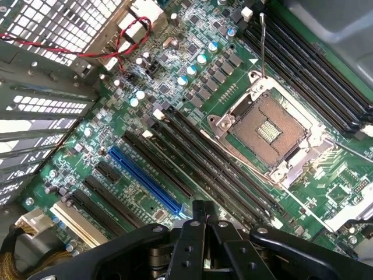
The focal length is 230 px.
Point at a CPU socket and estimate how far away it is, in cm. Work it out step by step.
Pixel: (271, 131)
Opposite edges: (238, 99), (305, 163)
Size in pixels = √((305 - 238)² + (163 - 99)²) = 93 px
Actual size ≈ 8.5 cm
Distance = focal length · actual size / size in pixels = 230 · 8.5 / 93 = 21.0 cm
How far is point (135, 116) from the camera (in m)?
0.226
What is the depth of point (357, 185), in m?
0.218
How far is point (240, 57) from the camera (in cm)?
21.3
